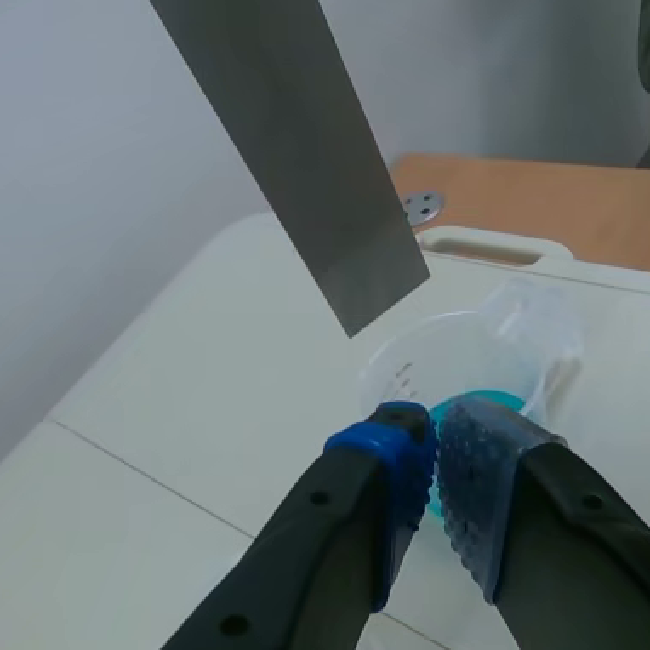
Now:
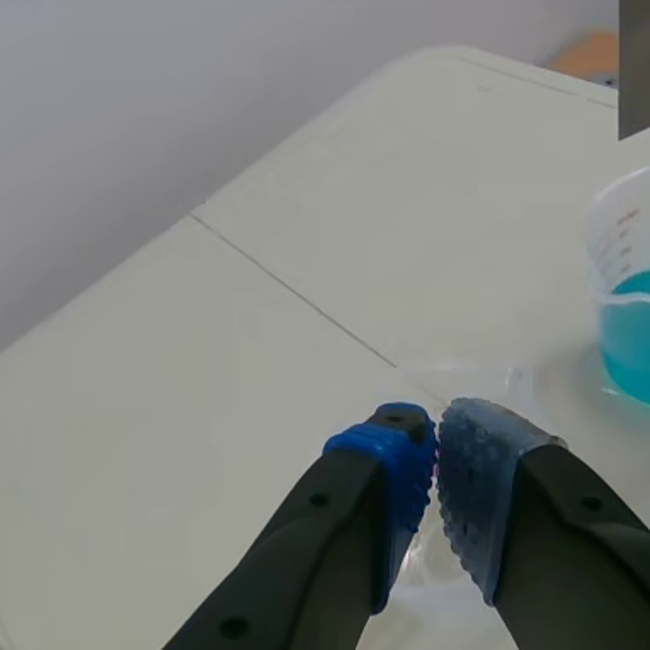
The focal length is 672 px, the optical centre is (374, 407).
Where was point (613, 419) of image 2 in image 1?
[439, 545]
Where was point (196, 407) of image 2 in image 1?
[69, 613]
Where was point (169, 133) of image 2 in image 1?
[18, 337]
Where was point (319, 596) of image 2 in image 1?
on the gripper
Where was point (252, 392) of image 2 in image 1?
[120, 586]
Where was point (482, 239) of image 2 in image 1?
[308, 393]
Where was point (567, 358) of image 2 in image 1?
hidden
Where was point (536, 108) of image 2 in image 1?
hidden
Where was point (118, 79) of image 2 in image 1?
out of view
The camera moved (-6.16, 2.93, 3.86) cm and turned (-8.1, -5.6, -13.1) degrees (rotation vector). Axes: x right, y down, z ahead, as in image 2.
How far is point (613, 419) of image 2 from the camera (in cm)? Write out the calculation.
Match in image 1: (439, 545)
Lens distortion: small
Without the rotation = (439, 545) rotated by (8.1, 5.6, 13.1) degrees = (481, 468)
Shift in x = 481 - 613 = -132 px
Pixels from centre = 481 - 374 = 107 px
Depth = (focal length · move right - pixels from centre · move ahead) / shift = (672 · (-6.16) - 107 · 3.86) / (-132) = (-4139.52 - 413.02) / (-132) = -4552.54 / (-132) = 34.5 cm
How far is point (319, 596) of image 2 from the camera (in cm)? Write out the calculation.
Match in image 1: it moves with the camera, so can't triangulate
Depth ≈ 6.4 cm
